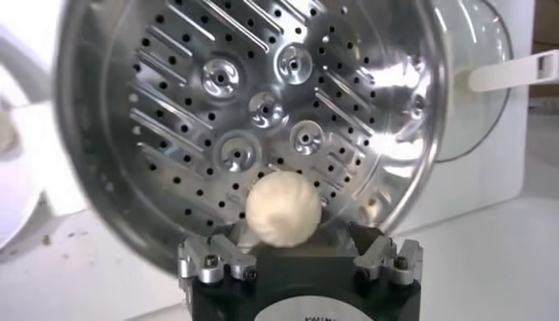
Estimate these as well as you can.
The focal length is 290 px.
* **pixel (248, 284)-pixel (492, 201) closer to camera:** Pixel (248, 284).
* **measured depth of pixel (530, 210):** 0.575 meters.
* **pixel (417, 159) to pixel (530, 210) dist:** 0.487 meters.
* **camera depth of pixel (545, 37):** 1.290 meters.
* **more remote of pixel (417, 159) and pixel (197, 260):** Pixel (417, 159).
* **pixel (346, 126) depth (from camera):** 0.312 meters.
